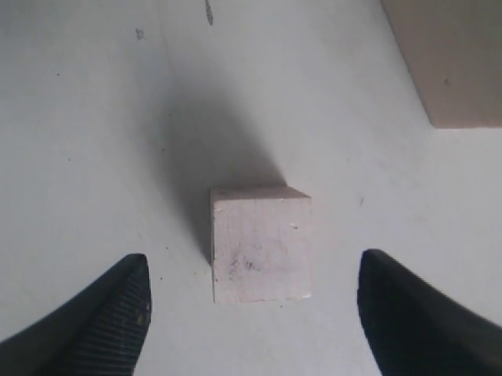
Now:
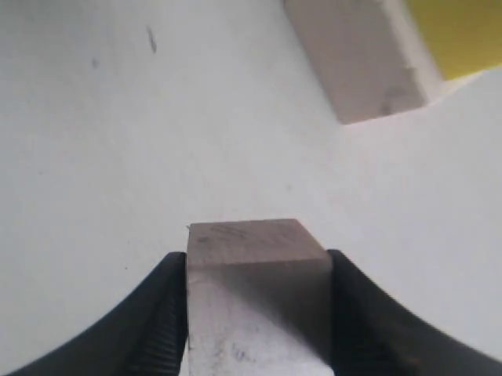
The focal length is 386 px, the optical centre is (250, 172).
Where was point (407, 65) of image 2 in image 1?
out of view
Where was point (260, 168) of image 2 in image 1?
[330, 174]
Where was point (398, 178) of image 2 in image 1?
[496, 201]
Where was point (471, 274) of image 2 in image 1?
out of view
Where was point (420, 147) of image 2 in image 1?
out of view
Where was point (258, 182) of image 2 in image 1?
[325, 192]
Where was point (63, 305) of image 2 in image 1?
hidden
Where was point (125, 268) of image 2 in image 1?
[162, 279]
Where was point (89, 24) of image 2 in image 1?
out of view
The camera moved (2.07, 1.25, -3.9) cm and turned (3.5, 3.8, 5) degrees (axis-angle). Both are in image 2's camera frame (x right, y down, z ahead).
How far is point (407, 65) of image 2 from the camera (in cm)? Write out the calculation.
Match in image 1: out of view, so can't triangulate
Depth: about 15.8 cm
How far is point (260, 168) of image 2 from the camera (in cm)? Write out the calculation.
Match in image 1: (330, 174)
Lens distortion: small
With the camera's turn undone = (330, 174) rotated by (-3.5, -3.8, -5) degrees = (305, 192)
Parallax in x = 305 - 260 = 45 px
Pixels from centre = 305 - 250 = 55 px
Depth = (focal length * move right - pixels from centre * move ahead) / parallax = (386 * 2.07 - 55 * (-3.9)) / 45 = (799.02 - (-214.5)) / 45 = 1013.52 / 45 = 22.5 cm
